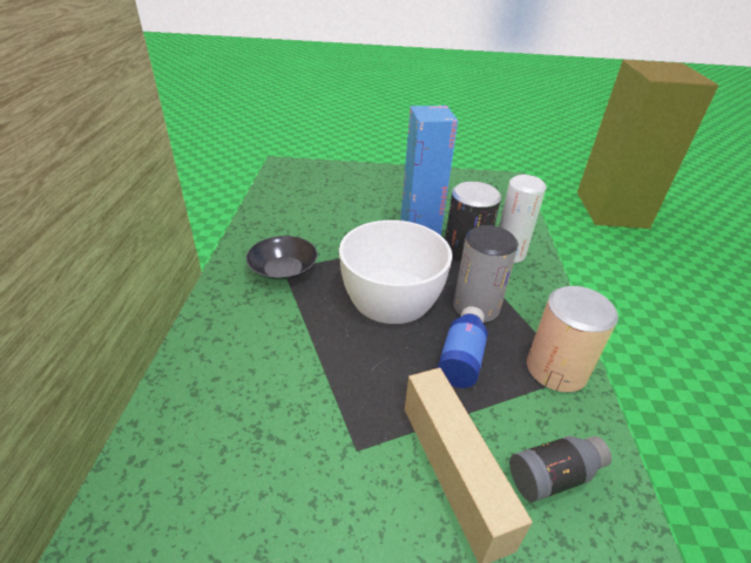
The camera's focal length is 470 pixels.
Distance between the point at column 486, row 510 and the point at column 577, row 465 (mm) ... 116 mm
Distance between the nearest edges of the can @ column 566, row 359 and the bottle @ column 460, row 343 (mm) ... 54 mm
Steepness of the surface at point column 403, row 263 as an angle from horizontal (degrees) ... 69 deg
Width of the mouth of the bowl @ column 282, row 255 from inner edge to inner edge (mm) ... 103 mm
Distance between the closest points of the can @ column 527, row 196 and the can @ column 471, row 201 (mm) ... 8 mm
